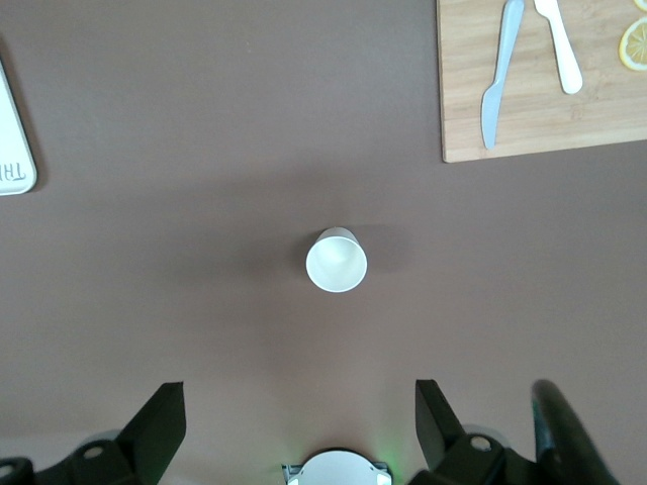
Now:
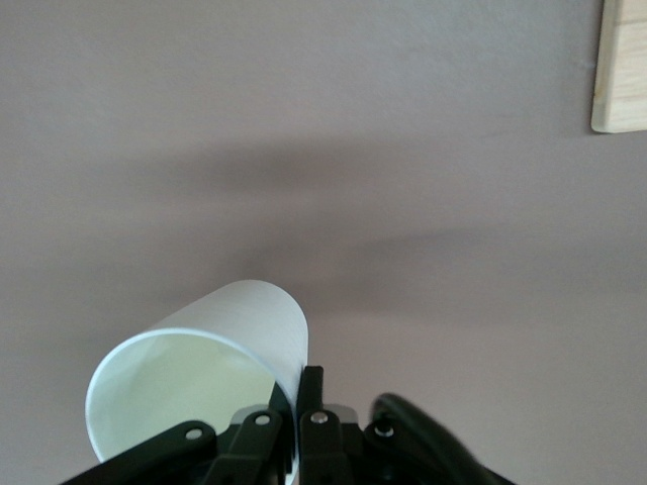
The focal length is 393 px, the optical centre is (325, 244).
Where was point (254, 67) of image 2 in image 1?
[295, 136]
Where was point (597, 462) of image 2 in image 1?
[469, 326]
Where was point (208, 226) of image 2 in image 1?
[272, 209]
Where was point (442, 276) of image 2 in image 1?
[384, 229]
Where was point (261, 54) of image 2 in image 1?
[299, 131]
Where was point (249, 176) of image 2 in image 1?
[292, 184]
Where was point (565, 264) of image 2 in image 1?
[440, 221]
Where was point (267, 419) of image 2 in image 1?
on the gripper
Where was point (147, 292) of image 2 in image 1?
[238, 245]
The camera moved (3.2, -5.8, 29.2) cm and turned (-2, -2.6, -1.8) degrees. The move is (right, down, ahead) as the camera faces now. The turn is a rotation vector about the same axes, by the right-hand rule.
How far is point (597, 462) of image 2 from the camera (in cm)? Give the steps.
Match in image 1: (469, 326)
Lens distortion: small
Corrected for the turn = (469, 326) rotated by (2, 2.6, 1.8) degrees = (486, 318)
Disparity in y = 318 − 462 = -144 px
Pixels from centre = 318 − 244 = 74 px
Depth = (focal length × move down − pixels from centre × move ahead) ÷ disparity = (393 × (-5.8) − 74 × 29.2) ÷ (-144) = (-2279.4 − 2160.8) ÷ (-144) = -4440.2 ÷ (-144) = 30.8 cm
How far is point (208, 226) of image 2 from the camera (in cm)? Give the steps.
Match in image 1: (272, 209)
Lens distortion: small
Corrected for the turn = (272, 209) rotated by (2, 2.6, 1.8) degrees = (291, 194)
Disparity in x = 291 − 208 = 83 px
Pixels from centre = 291 − 325 = -34 px
Depth = (focal length × move right − pixels from centre × move ahead) ÷ disparity = (393 × 3.2 − (-34) × 29.2) ÷ 83 = (1257.6 − (-992.8)) ÷ 83 = 2250.4 ÷ 83 = 27.1 cm
